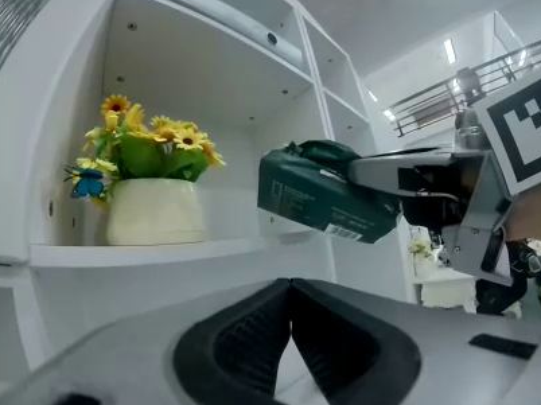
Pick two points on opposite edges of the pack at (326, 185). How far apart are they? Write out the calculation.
Actual size ≈ 15.3 cm
Edges: (259, 163), (400, 210)
Size in the image = √((400 - 259)² + (210 - 163)²) = 149 px
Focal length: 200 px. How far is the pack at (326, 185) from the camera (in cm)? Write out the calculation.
Distance = focal length · actual size / size in the image = 200 · 15.3 / 149 = 20.5 cm
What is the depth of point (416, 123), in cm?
395.0
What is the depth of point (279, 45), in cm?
35.3
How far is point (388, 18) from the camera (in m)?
3.160
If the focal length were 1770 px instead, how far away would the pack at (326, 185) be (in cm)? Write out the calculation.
Distance = focal length · actual size / size in the image = 1770 · 15.3 / 149 = 181.8 cm
